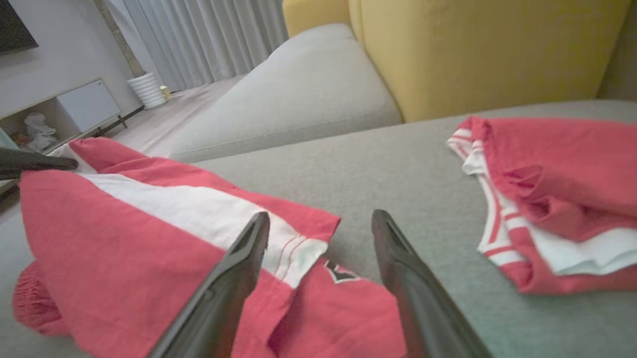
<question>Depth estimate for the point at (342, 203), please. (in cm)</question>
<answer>Relative to the camera, the point at (342, 203) sits at a depth of 21.6 cm.</answer>
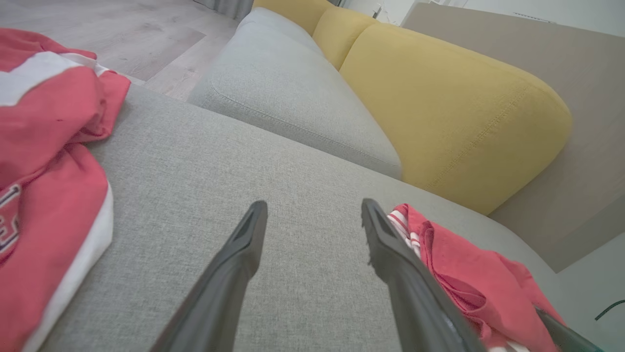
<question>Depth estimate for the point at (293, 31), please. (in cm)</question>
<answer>Relative to the camera, the point at (293, 31) sits at a depth of 167.3 cm.</answer>
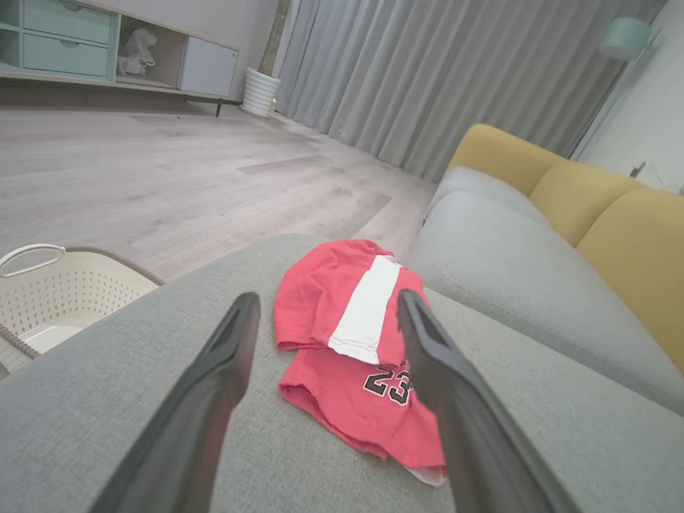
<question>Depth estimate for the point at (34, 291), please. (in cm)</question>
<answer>Relative to the camera, the point at (34, 291) sits at a depth of 58.3 cm.</answer>
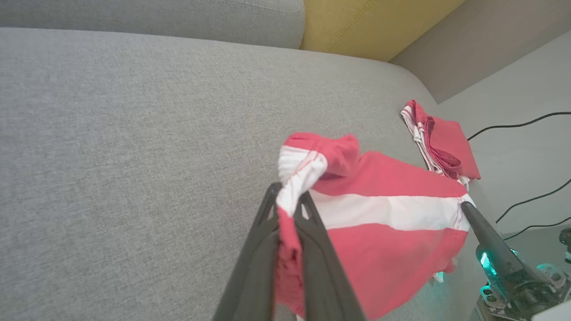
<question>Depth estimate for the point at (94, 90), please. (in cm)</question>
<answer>Relative to the camera, the point at (94, 90) sits at a depth of 18.1 cm.</answer>
